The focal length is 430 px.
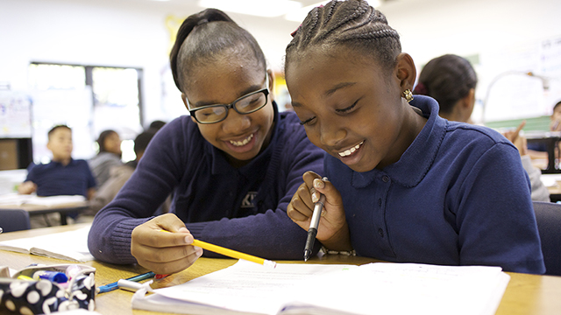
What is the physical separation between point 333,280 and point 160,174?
0.75 meters

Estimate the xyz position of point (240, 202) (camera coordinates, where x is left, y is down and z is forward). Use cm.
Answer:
(12, 13, 126)

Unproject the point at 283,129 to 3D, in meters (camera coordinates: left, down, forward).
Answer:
(-0.01, -0.08, 1.30)

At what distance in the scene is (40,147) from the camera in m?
5.94

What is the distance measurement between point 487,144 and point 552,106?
19.7 ft

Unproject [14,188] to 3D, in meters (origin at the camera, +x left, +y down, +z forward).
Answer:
(3.31, 0.39, 5.30)

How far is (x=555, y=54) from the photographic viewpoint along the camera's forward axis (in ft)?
18.8

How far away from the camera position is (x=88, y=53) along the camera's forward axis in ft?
20.4

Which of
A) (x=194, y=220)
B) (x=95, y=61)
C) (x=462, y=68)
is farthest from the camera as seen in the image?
(x=95, y=61)

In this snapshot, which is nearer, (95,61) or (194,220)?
(194,220)

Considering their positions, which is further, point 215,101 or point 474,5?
point 474,5

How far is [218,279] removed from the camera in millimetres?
760

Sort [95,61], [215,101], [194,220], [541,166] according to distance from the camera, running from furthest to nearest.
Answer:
1. [95,61]
2. [541,166]
3. [194,220]
4. [215,101]

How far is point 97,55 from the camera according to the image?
630 cm

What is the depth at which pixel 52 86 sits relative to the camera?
6086mm

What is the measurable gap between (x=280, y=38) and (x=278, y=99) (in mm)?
1222

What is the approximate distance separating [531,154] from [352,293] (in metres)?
3.57

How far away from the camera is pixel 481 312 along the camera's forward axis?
487 mm

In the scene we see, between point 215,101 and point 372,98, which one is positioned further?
point 215,101

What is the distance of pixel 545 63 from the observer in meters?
5.84

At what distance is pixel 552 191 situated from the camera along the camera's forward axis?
2.21m

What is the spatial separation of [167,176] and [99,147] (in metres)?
4.75

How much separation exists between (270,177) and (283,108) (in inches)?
262
